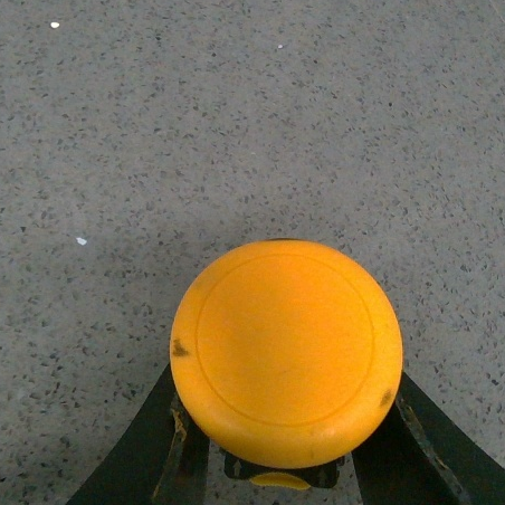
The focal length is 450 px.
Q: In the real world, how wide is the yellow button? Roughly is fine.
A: 4 cm
